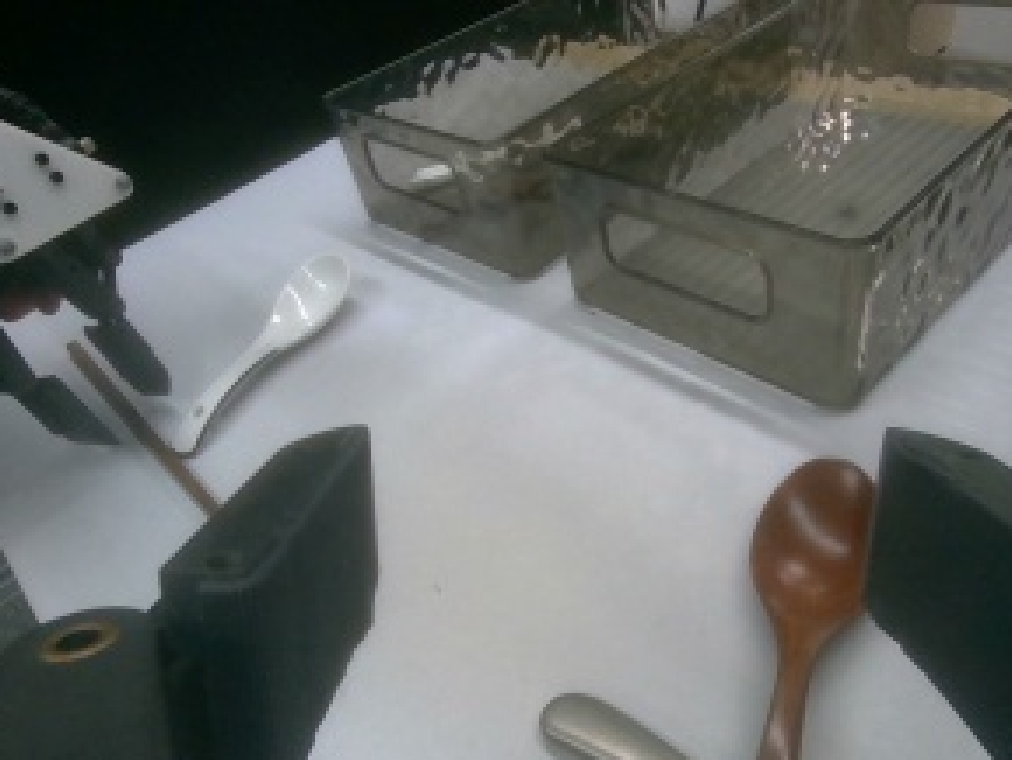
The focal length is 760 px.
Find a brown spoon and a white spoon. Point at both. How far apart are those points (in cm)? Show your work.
Brown spoon: pixel (807, 555), depth: about 23.1 cm
White spoon: pixel (313, 292), depth: about 40.8 cm
Difference in the image plane: about 23.3 cm
Depth difference = 40.8 - 23.1 = 17.7 cm
Straight-line distance = sqrt(difference in the image plane^2 + depth difference^2) = sqrt(23.3^2 + 17.7^2) = 29.3 cm
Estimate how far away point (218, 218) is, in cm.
52.3
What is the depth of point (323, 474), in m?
0.081
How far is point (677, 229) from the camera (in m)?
0.291
